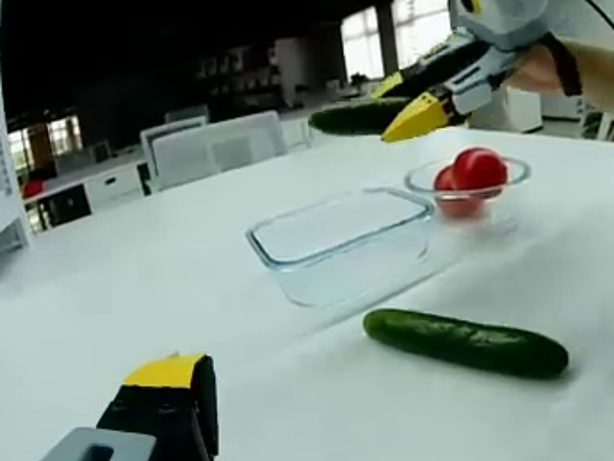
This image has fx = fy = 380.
> How far back from the lens is point <109, 187>?
~86.3 inches
> Where along the depth axis is point <102, 143>, counting from the camera?
~134.8 inches
> Estimate the distance between the camera and point <212, 273>.
~19.7 inches
